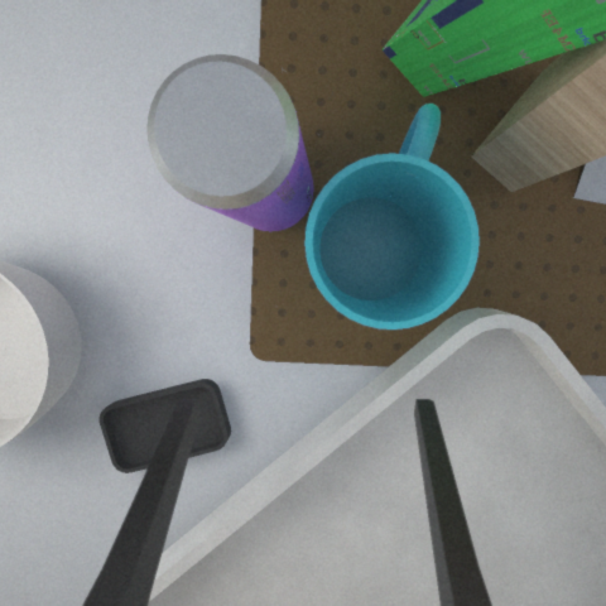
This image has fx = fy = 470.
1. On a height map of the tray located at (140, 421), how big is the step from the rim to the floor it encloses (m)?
approx. 0.008m
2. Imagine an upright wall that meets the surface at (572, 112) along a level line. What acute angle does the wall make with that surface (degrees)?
approx. 0 degrees
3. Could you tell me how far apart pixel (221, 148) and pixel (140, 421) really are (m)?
approx. 0.214m
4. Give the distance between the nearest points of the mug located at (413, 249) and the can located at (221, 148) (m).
approx. 0.011m
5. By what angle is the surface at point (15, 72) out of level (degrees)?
approx. 0 degrees
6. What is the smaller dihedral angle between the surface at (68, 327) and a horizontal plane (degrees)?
approx. 79 degrees
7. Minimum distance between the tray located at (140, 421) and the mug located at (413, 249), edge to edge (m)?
approx. 0.098m
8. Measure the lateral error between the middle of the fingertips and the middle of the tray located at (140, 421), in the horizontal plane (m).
approx. 0.119m
